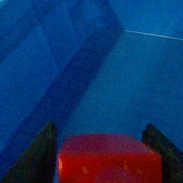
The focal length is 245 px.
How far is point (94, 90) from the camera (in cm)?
37.1
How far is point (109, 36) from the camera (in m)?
0.44
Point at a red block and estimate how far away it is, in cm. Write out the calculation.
Location: (109, 172)
Opposite edges: (57, 172), (162, 172)
Apparent size = 162 − 57 = 105 px
True size ≈ 3.2 cm
Depth = focal length × true size ÷ apparent size = 245 × 3.2 ÷ 105 = 7.5 cm
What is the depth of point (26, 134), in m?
0.34
